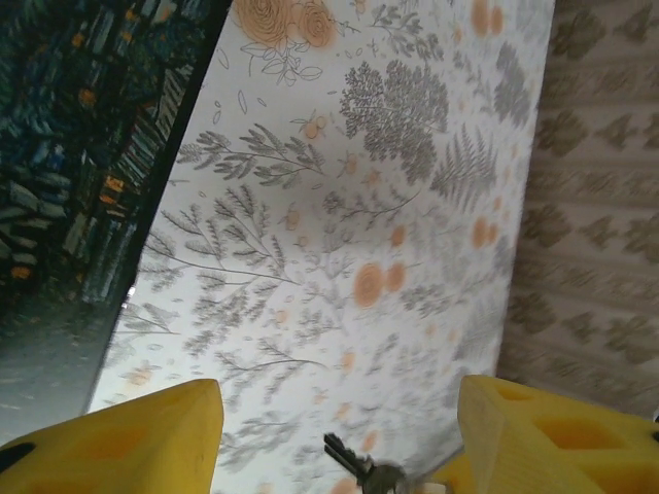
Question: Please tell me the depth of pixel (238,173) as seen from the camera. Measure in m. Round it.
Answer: Roughly 0.24 meters.

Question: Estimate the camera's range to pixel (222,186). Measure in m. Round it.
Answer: I'd say 0.23 meters.

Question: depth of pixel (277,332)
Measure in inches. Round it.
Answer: Close to 11 inches.

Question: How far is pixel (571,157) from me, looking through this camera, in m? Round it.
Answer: Close to 0.60 meters.

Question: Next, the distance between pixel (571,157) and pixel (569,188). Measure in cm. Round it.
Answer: Around 5 centimeters.

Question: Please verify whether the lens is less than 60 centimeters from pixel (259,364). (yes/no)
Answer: Yes

